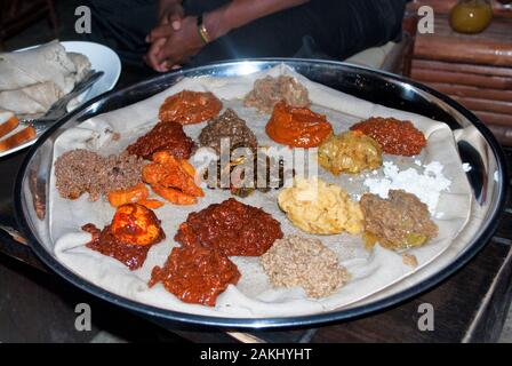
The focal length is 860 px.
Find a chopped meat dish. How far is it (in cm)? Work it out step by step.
Location: (231, 229)
Opposite edges: (180, 227), (281, 231)
Apparent size = sqrt((281 - 180)^2 + (231 - 227)^2) = 101 px
Actual size: about 10.1 cm
Distance = focal length * actual size / apparent size = 860 * 10.1 / 101 = 86.0 cm
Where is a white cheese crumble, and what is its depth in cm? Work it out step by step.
Location: (412, 183)
Opposite edges: (365, 180), (450, 184)
Apparent size = sqrt((450 - 365)^2 + (184 - 180)^2) = 85 px
Actual size: about 9.0 cm
Distance = focal length * actual size / apparent size = 860 * 9.0 / 85 = 91.1 cm
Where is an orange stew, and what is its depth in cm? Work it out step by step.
Location: (196, 275)
Opposite edges: (151, 273), (239, 275)
Apparent size = sqrt((239 - 151)^2 + (275 - 273)^2) = 88 px
Actual size: about 8.1 cm
Distance = focal length * actual size / apparent size = 860 * 8.1 / 88 = 79.2 cm
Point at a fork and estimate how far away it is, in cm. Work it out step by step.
Location: (63, 103)
Opposite edges: (33, 127), (102, 71)
Apparent size = sqrt((102 - 33)^2 + (127 - 71)^2) = 89 px
Actual size: about 10.8 cm
Distance = focal length * actual size / apparent size = 860 * 10.8 / 89 = 104.4 cm
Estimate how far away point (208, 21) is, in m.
1.271
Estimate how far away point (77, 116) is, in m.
1.020
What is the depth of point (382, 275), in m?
0.784
